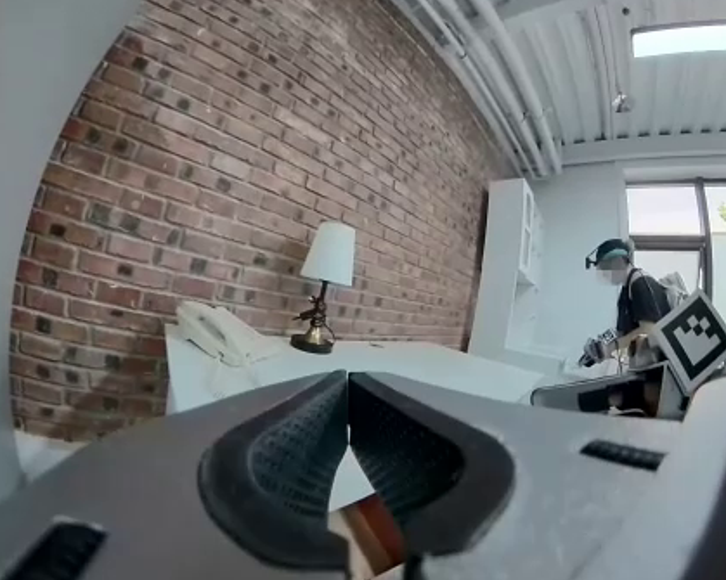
Q: For this image, determine the depth of pixel 245,198. A rough figure will do. Say it as you would aloud.
A: sixty-seven centimetres
Q: Please tell me the depth of pixel 553,163 as seen from the camera. A rough figure will do. Say it as you would aloud.
A: two hundred seven centimetres
Q: Would pixel 182,92 be farther from the viewpoint than pixel 461,87?
A: no
Q: i need the depth for pixel 420,248
A rough figure will do. Say it as you would aloud.
A: one hundred twenty-nine centimetres
Q: Which is further into the scene, pixel 205,148 or pixel 468,64?
A: pixel 468,64
